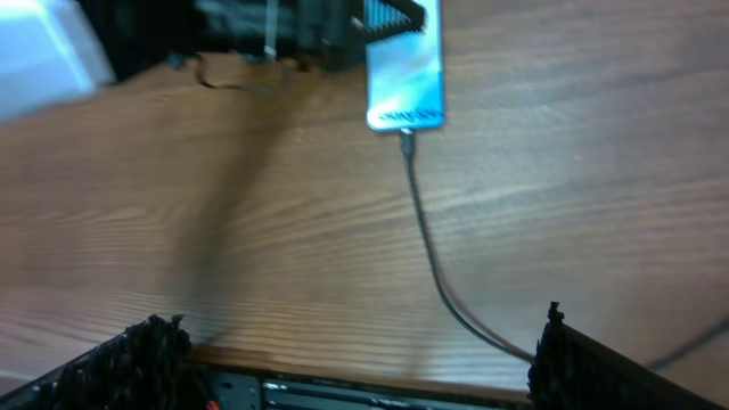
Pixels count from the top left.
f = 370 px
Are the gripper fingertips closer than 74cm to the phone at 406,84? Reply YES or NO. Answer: YES
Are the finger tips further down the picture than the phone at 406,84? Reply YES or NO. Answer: YES
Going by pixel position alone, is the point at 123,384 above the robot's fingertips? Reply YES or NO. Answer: NO
